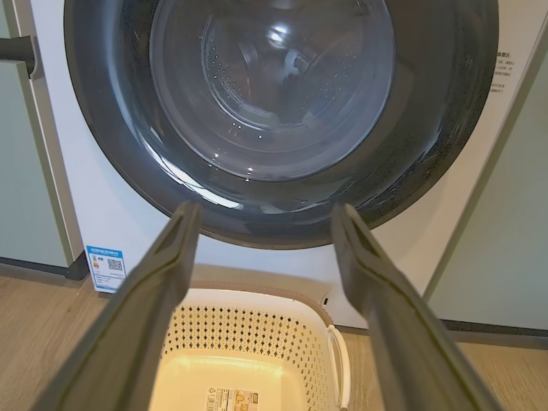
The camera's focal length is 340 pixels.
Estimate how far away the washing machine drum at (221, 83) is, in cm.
38.8
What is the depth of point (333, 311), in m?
0.621
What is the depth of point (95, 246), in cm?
60.2
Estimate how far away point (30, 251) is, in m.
0.631
